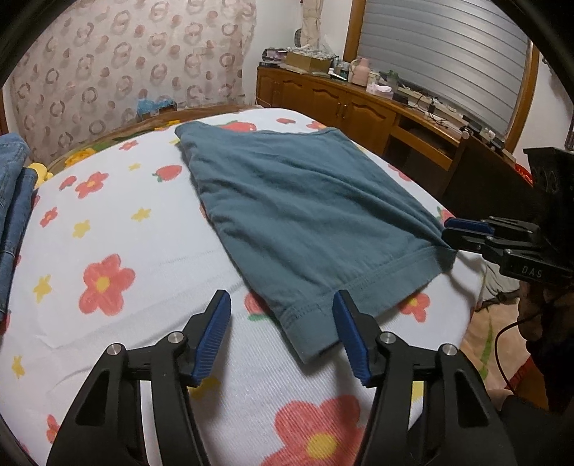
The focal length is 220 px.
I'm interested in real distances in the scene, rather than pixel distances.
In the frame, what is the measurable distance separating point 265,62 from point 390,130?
1.32 metres

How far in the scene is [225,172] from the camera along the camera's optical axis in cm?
19.1

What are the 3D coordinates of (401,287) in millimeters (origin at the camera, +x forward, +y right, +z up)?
(142, 87, -33)

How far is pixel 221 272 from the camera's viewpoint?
14.3cm

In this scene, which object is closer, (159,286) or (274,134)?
(159,286)

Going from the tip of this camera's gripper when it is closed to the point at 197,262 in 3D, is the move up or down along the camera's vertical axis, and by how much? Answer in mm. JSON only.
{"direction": "up", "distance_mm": 21}

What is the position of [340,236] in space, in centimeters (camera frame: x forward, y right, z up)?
(16.5, 4.5, 0.5)

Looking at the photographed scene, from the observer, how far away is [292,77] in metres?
1.35

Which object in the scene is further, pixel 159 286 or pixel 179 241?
pixel 179 241

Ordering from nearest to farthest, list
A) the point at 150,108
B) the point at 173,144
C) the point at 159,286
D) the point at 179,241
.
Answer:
the point at 159,286 → the point at 179,241 → the point at 173,144 → the point at 150,108

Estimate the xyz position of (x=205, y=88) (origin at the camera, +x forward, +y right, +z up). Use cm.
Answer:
(146.1, -64.3, 130.5)

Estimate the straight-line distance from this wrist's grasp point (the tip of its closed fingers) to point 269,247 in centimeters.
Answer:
3.7

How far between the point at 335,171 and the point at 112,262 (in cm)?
21.9

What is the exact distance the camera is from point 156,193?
0.19 m

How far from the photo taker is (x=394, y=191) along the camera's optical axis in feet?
0.71

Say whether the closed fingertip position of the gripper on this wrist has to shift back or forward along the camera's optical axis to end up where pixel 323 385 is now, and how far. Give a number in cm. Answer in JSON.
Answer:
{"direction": "back", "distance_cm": 2.8}

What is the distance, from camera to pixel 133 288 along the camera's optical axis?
12.4cm

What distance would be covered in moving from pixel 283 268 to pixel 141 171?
0.20 metres

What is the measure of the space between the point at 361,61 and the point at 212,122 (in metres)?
1.50

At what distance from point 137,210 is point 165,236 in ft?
0.16

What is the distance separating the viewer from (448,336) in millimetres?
124

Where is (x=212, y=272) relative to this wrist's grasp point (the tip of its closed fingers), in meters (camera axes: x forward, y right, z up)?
(0.012, -0.046, 0.015)

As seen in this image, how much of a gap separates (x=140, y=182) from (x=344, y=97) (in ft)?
4.45

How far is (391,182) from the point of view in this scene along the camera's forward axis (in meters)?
0.23

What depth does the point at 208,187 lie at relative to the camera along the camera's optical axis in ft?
0.60

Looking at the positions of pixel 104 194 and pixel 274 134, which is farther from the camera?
pixel 274 134

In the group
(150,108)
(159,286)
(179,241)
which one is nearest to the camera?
(159,286)
